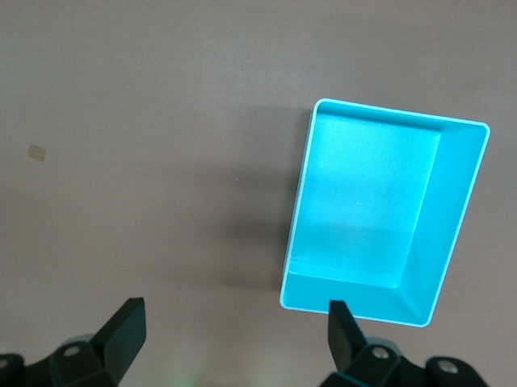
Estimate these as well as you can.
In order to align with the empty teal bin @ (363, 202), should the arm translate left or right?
right
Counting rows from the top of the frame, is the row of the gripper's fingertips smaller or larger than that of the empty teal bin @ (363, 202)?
larger
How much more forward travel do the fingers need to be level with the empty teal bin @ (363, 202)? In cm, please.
approximately 38.2 cm
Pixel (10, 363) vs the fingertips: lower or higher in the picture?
lower
